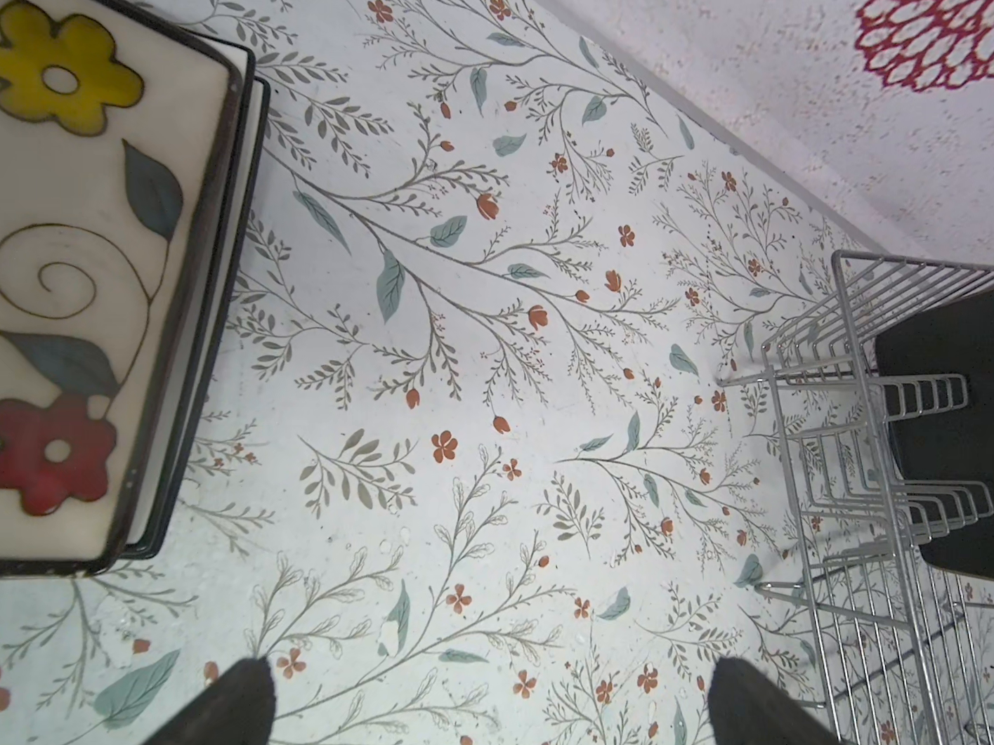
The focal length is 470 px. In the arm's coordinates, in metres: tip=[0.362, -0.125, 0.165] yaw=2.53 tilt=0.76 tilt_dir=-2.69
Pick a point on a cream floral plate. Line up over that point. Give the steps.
Cream floral plate: pixel (47, 133)
Where the gripper would land: (351, 581)
Offset right in the image ≈ -0.129 m
Offset up in the image ≈ 0.171 m
Image right, in the arm's axes = (cos(yaw), sin(yaw)) = (cos(2.53), sin(2.53)) = (-0.819, 0.574)
Image up, in the arm's axes = (-sin(yaw), cos(yaw)) = (-0.574, -0.819)
Move = offset right × image right + offset up × image up = -0.129 × (-0.819, 0.574) + 0.171 × (-0.574, -0.819) = (0.007, -0.214) m
New position = tip + move = (0.362, -0.125) + (0.007, -0.214) = (0.369, -0.339) m
Distance to move = √(0.007² + (-0.214)²) = 0.214 m
Lined up already (within 0.02 m)? 0.214 ≥ 0.02, so no
